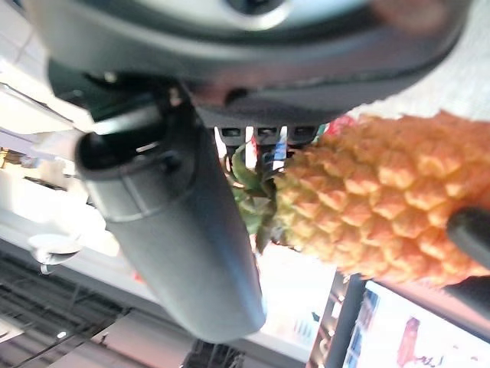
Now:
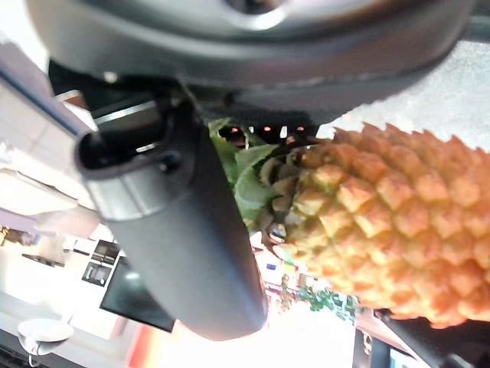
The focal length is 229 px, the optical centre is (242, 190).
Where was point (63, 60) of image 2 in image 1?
on the gripper
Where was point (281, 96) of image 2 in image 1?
on the gripper
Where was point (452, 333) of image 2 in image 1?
hidden
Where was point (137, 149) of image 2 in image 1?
on the gripper
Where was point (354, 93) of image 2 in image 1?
on the gripper
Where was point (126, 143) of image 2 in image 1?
on the gripper
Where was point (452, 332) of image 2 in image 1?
hidden
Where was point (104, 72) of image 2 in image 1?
on the gripper
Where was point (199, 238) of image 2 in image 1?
on the gripper
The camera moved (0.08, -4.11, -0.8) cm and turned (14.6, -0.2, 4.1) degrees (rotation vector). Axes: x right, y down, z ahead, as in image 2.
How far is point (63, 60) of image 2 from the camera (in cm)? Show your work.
In image 1: it moves with the camera, so can't triangulate
Depth by eye ~ 4.9 cm
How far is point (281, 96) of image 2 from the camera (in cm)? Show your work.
In image 1: it moves with the camera, so can't triangulate
Depth by eye ~ 5.8 cm
